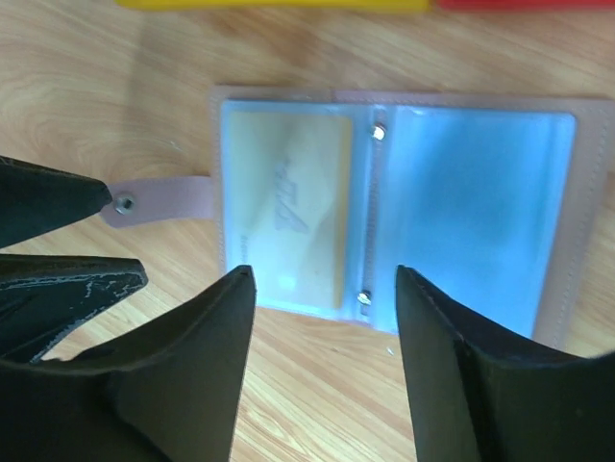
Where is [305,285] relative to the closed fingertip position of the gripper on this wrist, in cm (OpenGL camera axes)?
(-0.1, -0.7, -3.8)

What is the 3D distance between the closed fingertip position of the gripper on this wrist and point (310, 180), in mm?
45

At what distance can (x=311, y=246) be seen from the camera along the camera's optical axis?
0.596 ft

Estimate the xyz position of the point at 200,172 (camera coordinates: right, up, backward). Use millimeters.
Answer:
(-52, 29, -204)

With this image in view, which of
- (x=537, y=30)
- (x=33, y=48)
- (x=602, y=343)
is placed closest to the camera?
(x=537, y=30)

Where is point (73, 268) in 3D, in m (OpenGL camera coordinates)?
(-0.072, -0.011, -0.130)

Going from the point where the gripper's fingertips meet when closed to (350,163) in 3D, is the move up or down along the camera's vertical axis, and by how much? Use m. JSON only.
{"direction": "up", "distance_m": 0.045}

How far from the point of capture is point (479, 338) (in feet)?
0.26

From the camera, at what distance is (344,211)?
6.77 inches

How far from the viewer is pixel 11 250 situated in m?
0.28

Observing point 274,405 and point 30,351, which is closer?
point 30,351

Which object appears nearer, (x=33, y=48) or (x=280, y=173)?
(x=280, y=173)

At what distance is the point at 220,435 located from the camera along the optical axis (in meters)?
0.10

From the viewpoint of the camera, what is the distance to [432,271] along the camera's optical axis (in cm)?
16.4

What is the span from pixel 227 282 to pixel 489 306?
0.10 metres

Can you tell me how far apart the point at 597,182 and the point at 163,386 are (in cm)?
15.2

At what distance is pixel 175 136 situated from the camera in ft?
0.67

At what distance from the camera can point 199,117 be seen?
7.70 inches

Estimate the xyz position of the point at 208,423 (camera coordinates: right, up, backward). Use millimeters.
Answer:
(-23, -44, -95)

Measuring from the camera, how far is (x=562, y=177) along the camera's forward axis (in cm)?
14.0

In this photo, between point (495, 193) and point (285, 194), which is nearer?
point (495, 193)

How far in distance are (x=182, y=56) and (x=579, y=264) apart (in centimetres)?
18.9

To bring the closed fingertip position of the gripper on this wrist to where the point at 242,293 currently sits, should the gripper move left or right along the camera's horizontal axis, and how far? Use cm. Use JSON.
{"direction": "left", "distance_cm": 2.0}

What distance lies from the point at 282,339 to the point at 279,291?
0.04 metres

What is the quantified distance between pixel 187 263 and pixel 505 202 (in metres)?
0.16

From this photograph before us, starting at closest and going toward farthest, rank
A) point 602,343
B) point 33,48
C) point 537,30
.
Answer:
point 537,30, point 602,343, point 33,48

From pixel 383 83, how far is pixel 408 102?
0.01 meters
